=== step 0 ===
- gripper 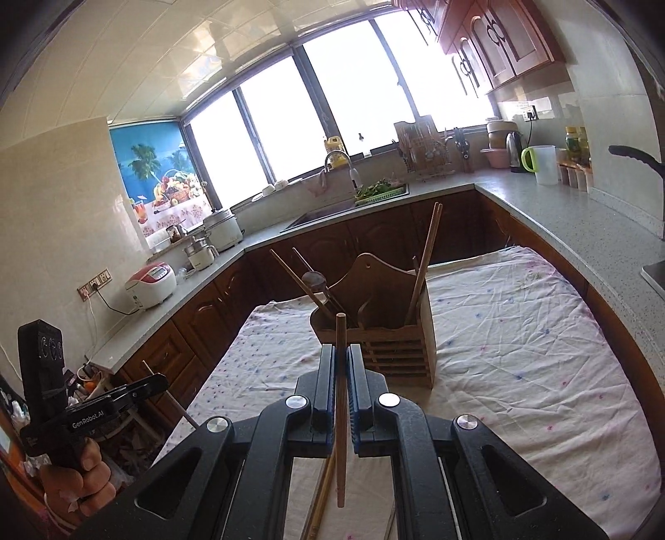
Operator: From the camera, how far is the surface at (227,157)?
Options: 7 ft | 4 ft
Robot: 7 ft
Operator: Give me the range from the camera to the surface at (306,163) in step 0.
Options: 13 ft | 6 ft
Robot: 6 ft
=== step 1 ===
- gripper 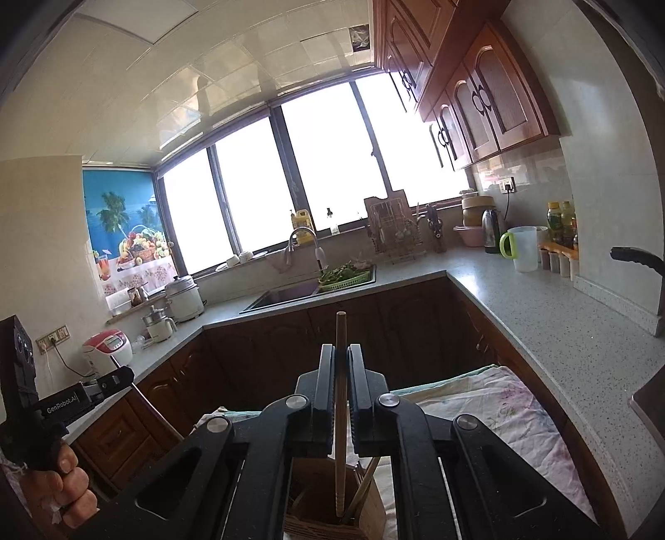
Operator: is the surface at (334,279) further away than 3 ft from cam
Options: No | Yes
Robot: Yes
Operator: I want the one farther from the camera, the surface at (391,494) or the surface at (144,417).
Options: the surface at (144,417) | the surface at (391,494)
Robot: the surface at (144,417)
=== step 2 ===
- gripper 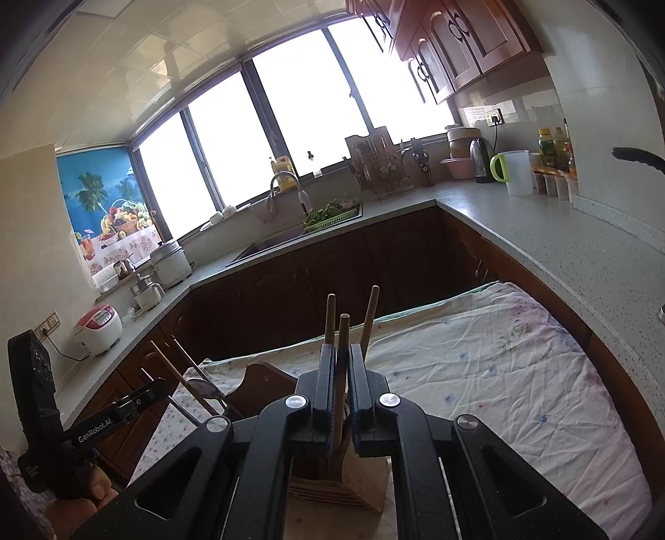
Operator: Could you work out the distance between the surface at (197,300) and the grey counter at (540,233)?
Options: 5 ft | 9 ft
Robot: 5 ft
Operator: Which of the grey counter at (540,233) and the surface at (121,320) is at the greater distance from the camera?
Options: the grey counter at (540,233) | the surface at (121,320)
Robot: the surface at (121,320)
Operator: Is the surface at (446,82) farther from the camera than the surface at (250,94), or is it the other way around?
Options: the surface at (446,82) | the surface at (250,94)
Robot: the surface at (250,94)
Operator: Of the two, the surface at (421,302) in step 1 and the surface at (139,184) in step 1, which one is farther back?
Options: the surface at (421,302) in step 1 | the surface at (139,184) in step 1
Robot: the surface at (139,184) in step 1
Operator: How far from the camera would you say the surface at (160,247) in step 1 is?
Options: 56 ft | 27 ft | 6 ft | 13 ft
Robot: 6 ft
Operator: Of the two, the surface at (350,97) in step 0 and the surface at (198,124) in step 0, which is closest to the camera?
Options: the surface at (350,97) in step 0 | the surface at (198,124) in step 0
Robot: the surface at (350,97) in step 0
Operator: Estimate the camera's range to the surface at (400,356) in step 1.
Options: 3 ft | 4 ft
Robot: 4 ft
